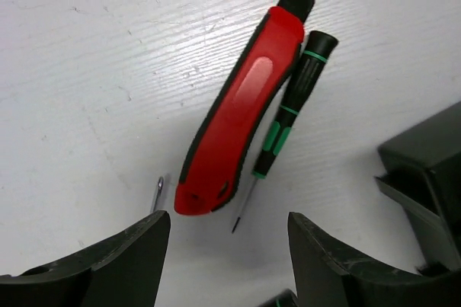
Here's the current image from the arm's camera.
(1) How distant is the red pocket knife at (236, 114) from the gripper fingertips?
Solution: 0.067 m away.
(2) how far is the black screwdriver at (283, 126) off the gripper centerline, left or right?
Solution: 0.034 m to the right or so.
(3) Camera-to-black screwdriver at (283, 126) range?
Solution: I'd say 0.193 m.
